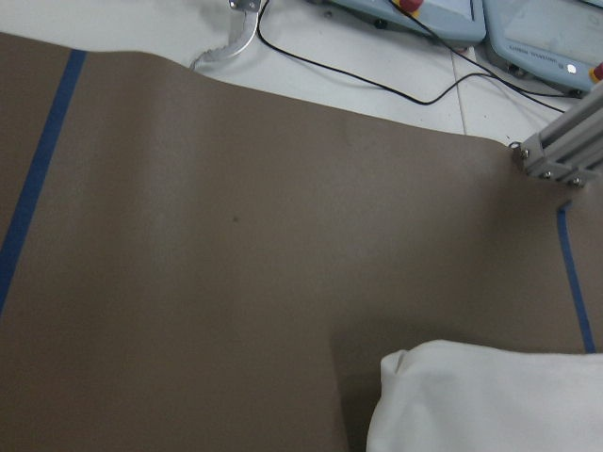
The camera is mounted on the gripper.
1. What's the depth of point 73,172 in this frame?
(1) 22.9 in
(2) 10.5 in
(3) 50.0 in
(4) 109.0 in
2
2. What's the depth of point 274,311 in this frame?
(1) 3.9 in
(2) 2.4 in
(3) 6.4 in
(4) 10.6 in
4
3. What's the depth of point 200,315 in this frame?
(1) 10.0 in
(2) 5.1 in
1
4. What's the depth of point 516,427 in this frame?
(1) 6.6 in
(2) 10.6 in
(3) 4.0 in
2
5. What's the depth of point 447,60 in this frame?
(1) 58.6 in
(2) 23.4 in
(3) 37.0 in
2
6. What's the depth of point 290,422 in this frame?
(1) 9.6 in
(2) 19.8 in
1
